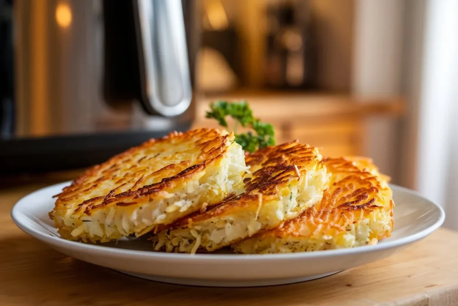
Question: Which of these two is the bigger thing: the crispy hash brown crust at [138, 178], the white ceramic plate?
Answer: white ceramic plate

Question: Depth to the parsley sprig, please. [inches] A rough figure will do. Leave out the unit.
Answer: 22

